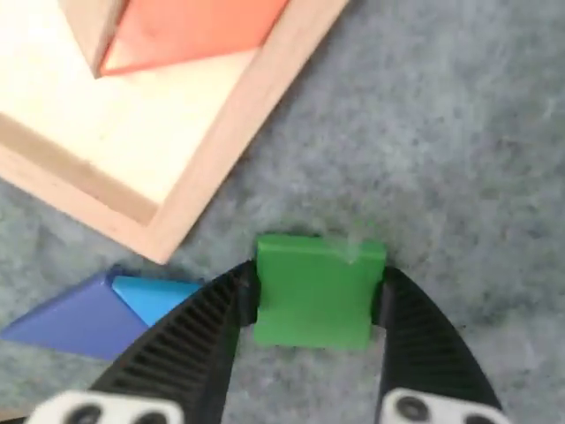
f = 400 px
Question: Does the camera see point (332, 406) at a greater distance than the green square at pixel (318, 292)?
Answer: yes

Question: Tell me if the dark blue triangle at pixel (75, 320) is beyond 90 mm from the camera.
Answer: yes

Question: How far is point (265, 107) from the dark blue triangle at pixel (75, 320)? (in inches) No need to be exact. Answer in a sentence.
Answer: Point (265, 107) and the dark blue triangle at pixel (75, 320) sit about 4 in from each other.

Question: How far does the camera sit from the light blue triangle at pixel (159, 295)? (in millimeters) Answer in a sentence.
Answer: From where the picture was taken, the light blue triangle at pixel (159, 295) is about 120 mm away.

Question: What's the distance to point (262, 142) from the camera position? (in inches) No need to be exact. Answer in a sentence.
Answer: The camera sees point (262, 142) at a depth of 4 in.

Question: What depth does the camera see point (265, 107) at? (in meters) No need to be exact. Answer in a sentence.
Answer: In camera coordinates, point (265, 107) has a depth of 0.09 m.

